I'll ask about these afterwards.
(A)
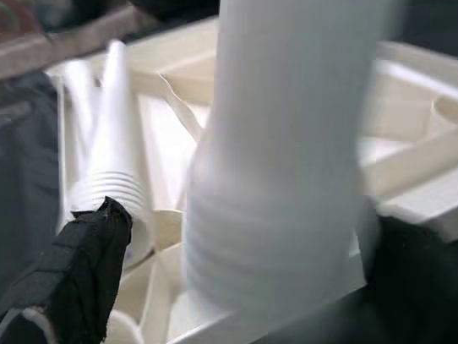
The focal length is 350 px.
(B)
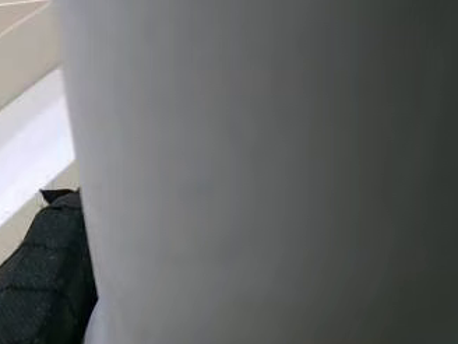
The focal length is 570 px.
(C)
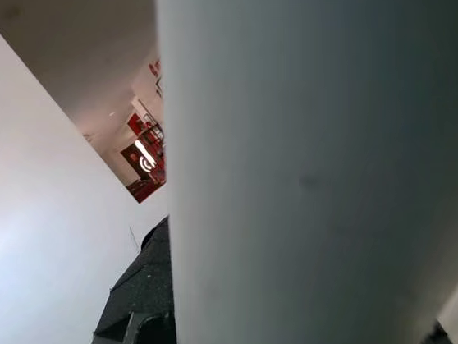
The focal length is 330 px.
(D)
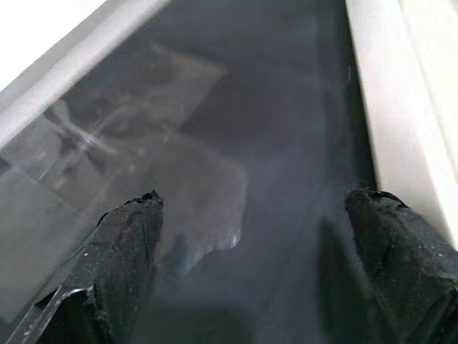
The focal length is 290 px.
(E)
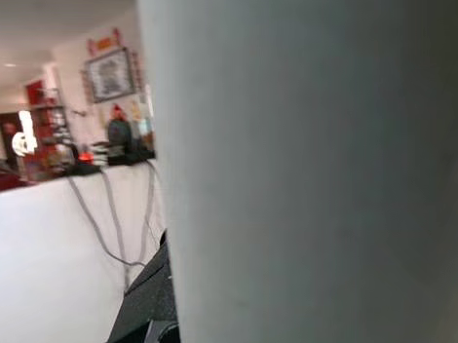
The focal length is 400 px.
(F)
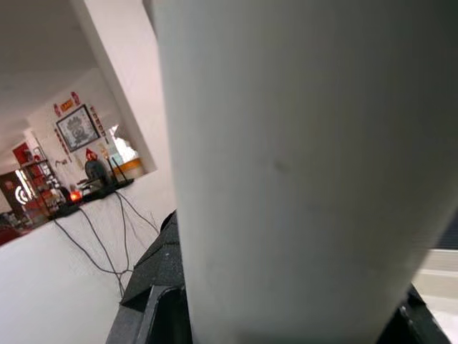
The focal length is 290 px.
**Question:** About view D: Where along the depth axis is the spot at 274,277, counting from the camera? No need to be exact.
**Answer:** Approximately 14 cm.

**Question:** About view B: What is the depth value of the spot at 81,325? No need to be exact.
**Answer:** Approximately 7 cm.

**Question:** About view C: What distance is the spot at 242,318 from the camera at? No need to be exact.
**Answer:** Approximately 6 cm.

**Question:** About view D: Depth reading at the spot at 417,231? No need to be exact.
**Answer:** Approximately 7 cm.

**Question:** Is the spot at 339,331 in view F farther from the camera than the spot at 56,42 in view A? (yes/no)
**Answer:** No.

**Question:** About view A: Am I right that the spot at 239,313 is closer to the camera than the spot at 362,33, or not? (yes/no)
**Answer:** No.

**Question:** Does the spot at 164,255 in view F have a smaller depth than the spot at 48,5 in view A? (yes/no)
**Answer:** Yes.

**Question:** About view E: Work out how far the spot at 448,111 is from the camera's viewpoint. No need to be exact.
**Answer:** Approximately 4 cm.

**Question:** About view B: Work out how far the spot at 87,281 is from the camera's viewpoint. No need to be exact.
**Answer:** Approximately 7 cm.

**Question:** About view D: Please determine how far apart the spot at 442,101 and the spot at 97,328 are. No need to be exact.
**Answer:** Approximately 13 cm.

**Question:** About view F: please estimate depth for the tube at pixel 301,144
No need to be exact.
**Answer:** Approximately 5 cm.

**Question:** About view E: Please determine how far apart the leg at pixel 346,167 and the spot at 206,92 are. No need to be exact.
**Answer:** Approximately 2 cm.

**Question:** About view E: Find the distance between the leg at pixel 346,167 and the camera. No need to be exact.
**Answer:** Approximately 5 cm.

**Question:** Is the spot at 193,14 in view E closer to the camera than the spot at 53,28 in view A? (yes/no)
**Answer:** Yes.

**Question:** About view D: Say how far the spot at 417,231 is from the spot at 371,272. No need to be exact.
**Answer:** Approximately 2 cm.

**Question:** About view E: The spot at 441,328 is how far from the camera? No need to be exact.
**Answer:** Approximately 5 cm.

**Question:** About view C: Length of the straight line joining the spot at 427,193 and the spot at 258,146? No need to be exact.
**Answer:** Approximately 3 cm.

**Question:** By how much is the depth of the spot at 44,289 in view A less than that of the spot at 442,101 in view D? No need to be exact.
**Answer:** 5 cm.

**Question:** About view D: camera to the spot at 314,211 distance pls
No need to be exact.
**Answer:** Approximately 15 cm.

